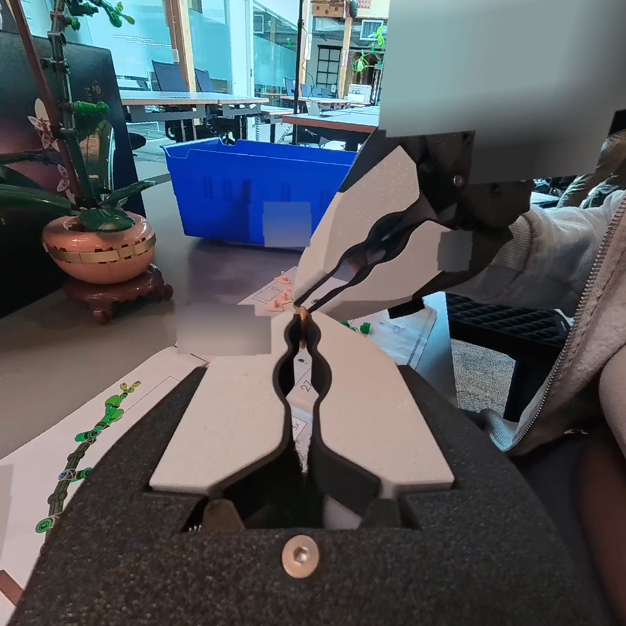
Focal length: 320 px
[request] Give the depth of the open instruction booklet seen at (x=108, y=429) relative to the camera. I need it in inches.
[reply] Approximately 7.2 inches.
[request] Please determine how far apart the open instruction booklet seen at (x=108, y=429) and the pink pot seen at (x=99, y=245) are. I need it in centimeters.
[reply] Roughly 14.0 centimeters.
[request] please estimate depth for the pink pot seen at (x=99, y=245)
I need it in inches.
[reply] Somewhere near 9.5 inches.
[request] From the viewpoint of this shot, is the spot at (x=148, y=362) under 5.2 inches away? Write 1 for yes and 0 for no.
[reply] 0
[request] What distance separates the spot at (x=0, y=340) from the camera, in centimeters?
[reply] Looks like 23.7 centimeters.
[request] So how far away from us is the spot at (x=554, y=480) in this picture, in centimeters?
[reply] Depth: 25.6 centimeters.
